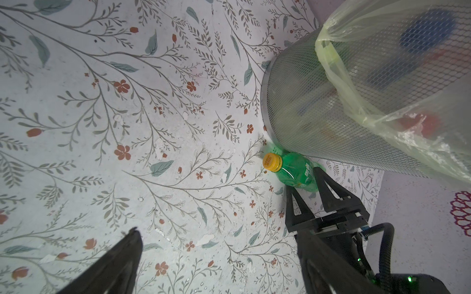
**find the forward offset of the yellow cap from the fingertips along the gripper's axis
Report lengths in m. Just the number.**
0.176

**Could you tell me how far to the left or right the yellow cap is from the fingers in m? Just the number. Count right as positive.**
0.083

